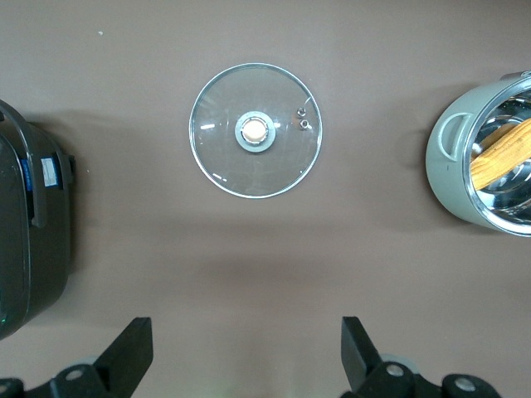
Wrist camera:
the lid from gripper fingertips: 16 inches.
